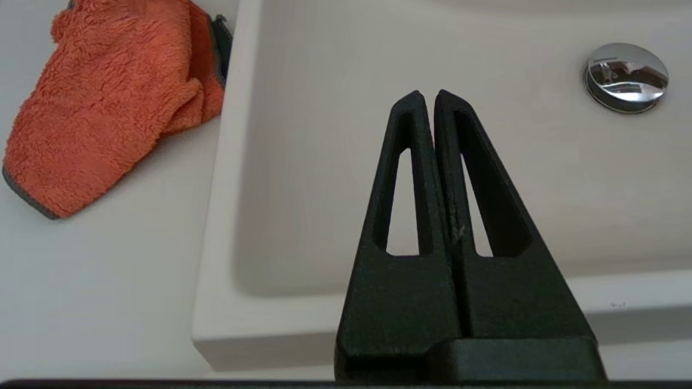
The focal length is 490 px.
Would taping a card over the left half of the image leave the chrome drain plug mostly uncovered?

yes

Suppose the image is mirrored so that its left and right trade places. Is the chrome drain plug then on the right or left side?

left

